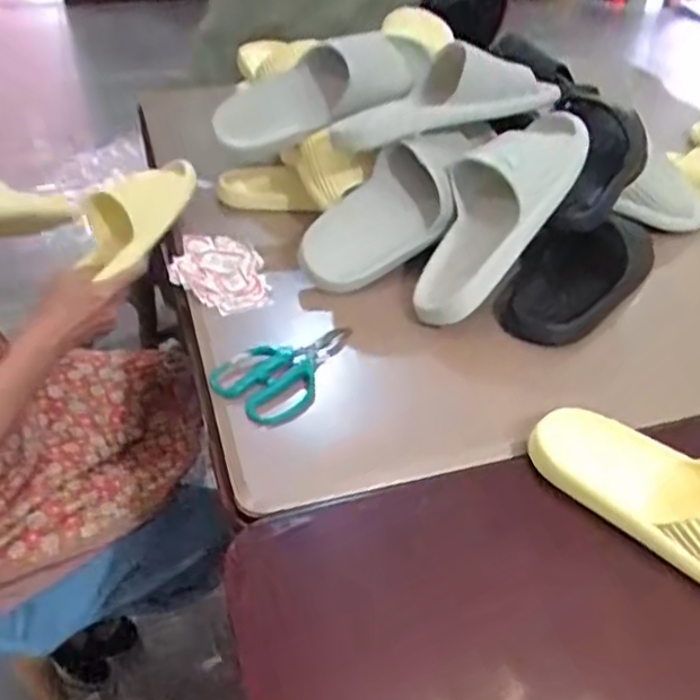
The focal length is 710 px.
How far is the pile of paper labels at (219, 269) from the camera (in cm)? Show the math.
Opposite edges: (169, 276), (265, 276)
True size parallel to the image plane ~ 10.6 cm
Size in the image = 265 - 169 = 96 px
Distance = focal length * true size / size in the image = 710 * 10.6 / 96 = 78.4 cm
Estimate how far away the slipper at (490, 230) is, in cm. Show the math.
Opposite edges: (573, 114), (417, 317)
True size parallel to the image plane ~ 26.2 cm
Size in the image = sqrt((573 - 417)**2 + (317 - 114)**2) = 256 px
Distance = focal length * true size / size in the image = 710 * 26.2 / 256 = 72.7 cm
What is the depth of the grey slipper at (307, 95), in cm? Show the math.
Opposite edges: (216, 137), (417, 44)
True size parallel to the image plane ~ 27.6 cm
Size in the image = sqrt((417 - 216)**2 + (137 - 44)**2) = 221 px
Distance = focal length * true size / size in the image = 710 * 27.6 / 221 = 88.7 cm
